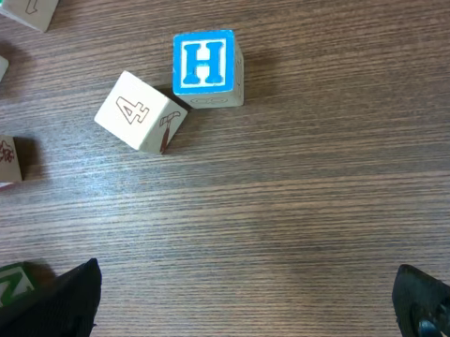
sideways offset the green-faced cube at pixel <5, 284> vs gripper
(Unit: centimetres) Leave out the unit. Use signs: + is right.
-13.7

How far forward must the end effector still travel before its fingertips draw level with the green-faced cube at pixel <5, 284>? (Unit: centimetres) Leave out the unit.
5.5

